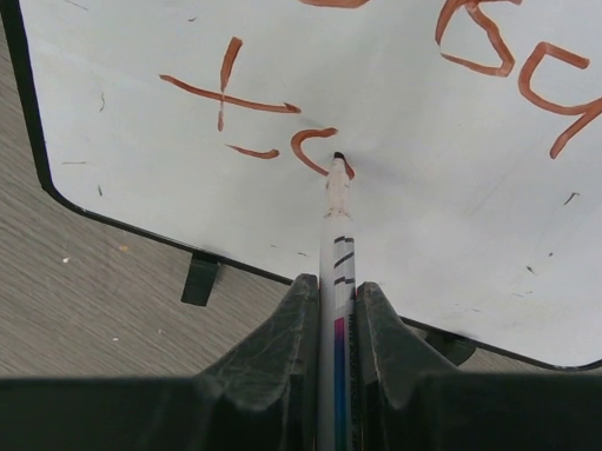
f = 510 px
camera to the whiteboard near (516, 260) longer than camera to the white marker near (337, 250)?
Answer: yes
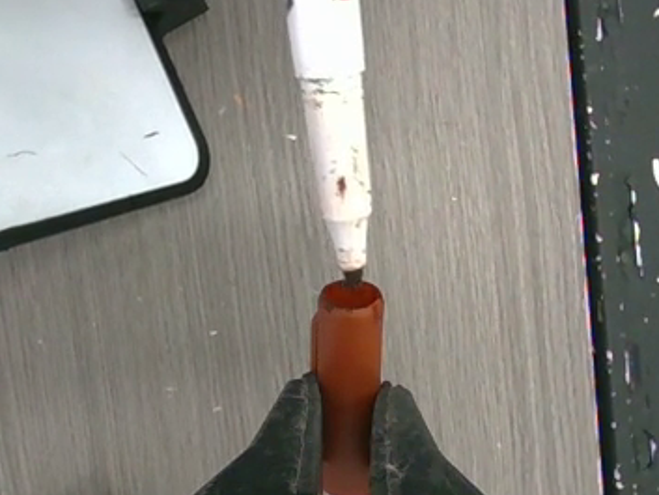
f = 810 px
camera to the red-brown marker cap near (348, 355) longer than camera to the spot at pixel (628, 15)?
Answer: no
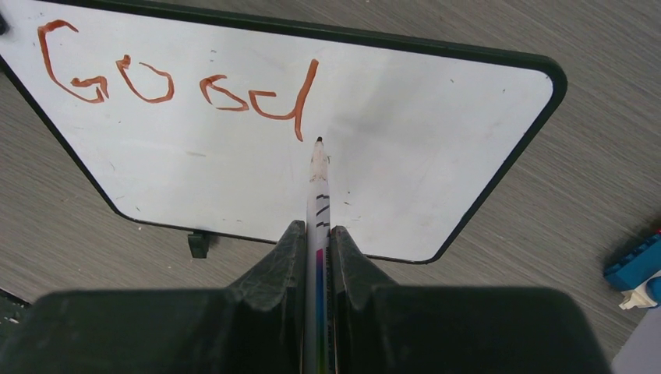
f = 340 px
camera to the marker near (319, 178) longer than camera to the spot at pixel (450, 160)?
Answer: no
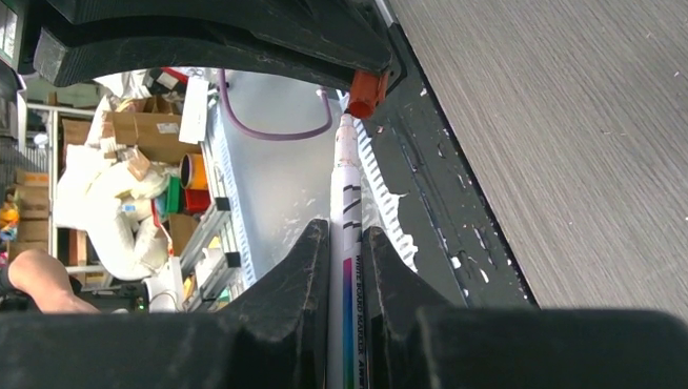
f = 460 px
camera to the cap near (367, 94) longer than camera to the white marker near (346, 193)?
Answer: yes
